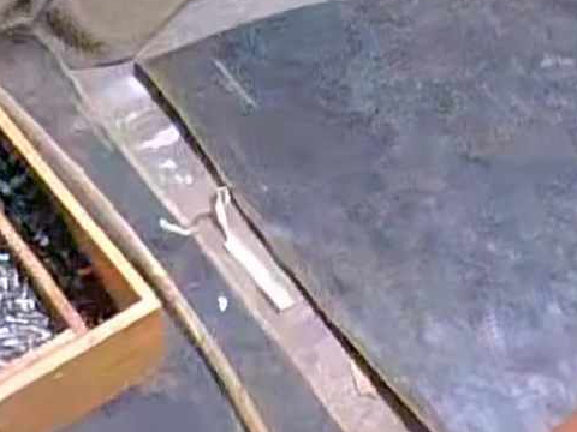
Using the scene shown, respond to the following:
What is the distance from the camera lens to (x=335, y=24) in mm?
898

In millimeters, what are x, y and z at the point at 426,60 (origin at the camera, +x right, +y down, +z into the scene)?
(148, -168, 894)

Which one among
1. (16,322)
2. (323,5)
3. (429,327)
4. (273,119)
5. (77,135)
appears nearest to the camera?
(16,322)

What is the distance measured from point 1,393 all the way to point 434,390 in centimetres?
30.1

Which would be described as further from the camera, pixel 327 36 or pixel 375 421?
pixel 327 36

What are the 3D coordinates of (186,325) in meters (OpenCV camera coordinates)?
(-0.073, 0.079, 0.600)

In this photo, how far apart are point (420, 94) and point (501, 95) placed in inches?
3.24

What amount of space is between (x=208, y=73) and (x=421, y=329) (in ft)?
1.112

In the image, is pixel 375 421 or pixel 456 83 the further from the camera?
pixel 456 83

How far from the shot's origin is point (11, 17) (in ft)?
2.546

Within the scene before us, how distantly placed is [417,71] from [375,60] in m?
0.046

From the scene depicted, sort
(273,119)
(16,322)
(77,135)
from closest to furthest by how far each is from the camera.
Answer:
(16,322) < (77,135) < (273,119)

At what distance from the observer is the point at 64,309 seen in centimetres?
52.9

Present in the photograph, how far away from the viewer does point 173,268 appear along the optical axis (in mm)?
635

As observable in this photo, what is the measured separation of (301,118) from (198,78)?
0.358 feet

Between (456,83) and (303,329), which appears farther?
(456,83)

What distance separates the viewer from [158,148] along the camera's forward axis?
0.732 m

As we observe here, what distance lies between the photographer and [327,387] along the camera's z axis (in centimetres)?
59.8

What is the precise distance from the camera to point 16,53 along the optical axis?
2.470 feet

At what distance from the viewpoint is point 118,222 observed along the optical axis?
633mm

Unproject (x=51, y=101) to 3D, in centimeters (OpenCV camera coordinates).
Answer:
(-21.2, -10.3, 73.3)

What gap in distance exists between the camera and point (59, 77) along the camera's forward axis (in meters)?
0.767

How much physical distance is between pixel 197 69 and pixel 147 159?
138mm
